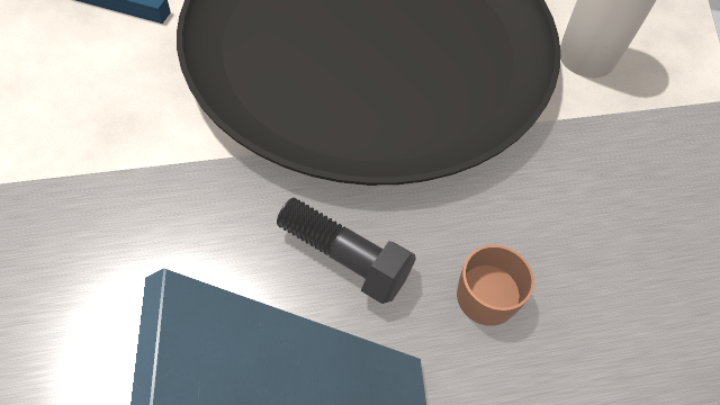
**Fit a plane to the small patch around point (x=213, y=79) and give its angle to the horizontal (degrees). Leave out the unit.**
23

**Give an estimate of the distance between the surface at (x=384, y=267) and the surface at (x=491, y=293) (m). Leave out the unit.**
0.05

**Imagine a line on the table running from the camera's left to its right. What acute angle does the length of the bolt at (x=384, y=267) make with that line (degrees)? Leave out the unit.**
33

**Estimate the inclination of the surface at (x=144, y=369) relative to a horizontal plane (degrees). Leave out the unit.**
41

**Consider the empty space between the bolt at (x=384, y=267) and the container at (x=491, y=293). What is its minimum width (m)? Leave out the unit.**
0.02

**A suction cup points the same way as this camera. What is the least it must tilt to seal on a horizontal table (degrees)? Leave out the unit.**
32

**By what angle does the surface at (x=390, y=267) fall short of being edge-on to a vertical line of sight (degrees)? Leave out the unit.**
90

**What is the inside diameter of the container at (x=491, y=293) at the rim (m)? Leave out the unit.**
0.03

